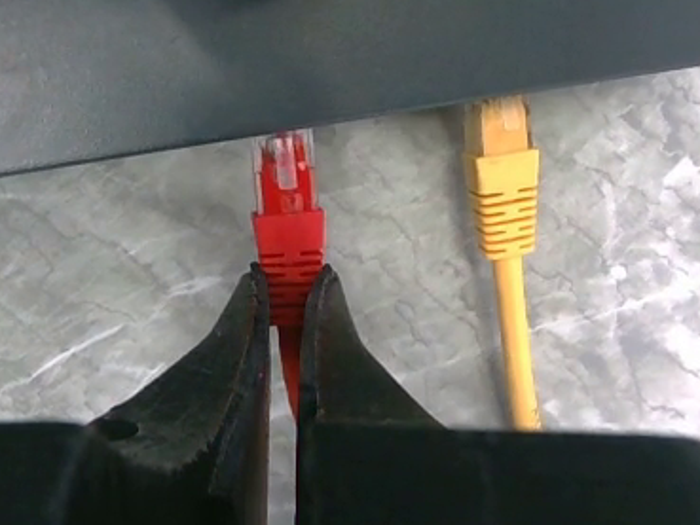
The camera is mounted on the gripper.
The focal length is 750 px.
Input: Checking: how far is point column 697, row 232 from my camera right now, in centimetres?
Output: 18.3 centimetres, roughly.
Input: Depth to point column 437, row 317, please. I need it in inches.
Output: Looks like 7.0 inches.
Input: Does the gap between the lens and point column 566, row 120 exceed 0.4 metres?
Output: no
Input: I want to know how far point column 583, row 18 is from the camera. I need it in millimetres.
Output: Depth: 133 millimetres.
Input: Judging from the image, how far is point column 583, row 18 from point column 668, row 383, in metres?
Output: The distance is about 0.105 metres.
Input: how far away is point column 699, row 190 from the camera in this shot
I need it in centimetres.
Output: It's roughly 18.0 centimetres from the lens.
